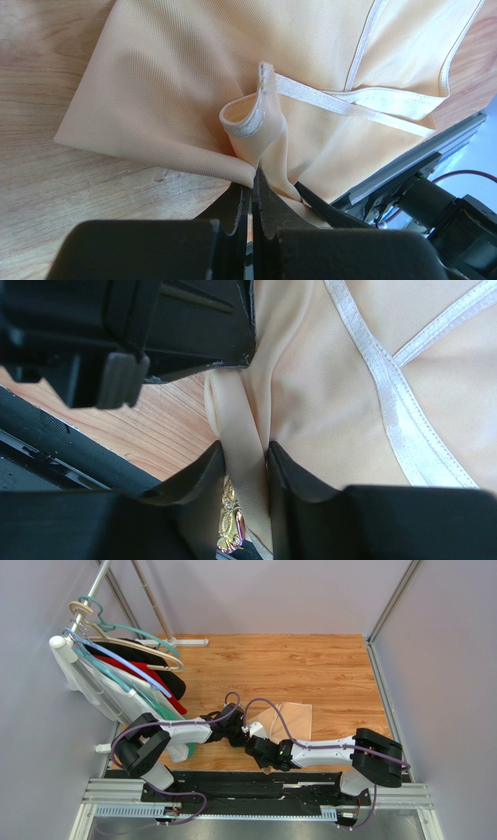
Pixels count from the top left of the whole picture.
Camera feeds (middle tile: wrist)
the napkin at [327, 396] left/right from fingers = 4.8 cm right
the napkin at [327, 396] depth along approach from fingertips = 2.0 cm
